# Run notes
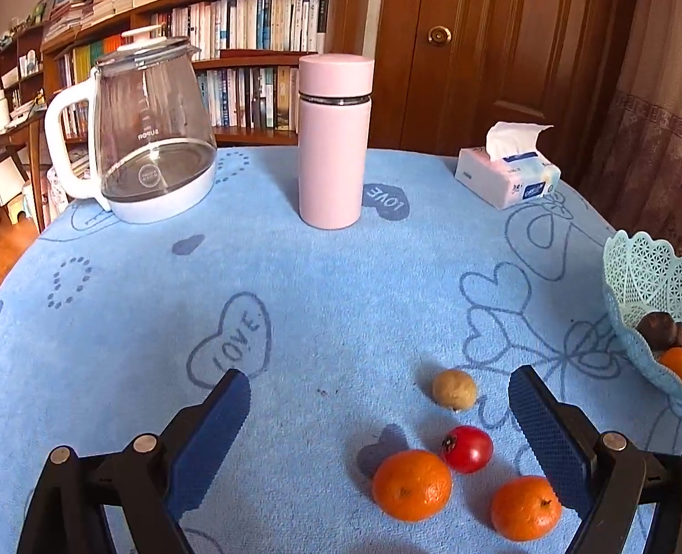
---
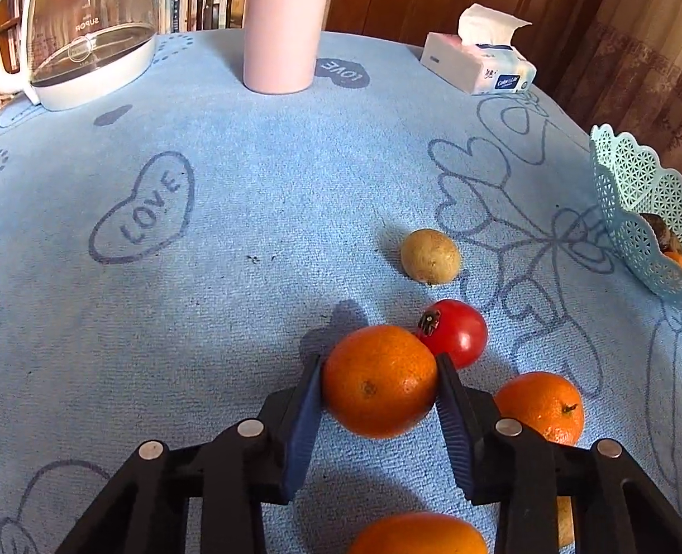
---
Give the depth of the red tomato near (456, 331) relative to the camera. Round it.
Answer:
Approximately 5 in.
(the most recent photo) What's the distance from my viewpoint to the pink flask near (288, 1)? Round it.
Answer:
Approximately 7 in.
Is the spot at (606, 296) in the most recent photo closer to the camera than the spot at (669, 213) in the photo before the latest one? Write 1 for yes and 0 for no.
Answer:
1
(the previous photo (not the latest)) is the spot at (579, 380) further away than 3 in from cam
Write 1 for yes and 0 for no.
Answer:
1
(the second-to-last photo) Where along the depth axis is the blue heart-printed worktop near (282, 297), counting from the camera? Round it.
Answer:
Approximately 10 in.
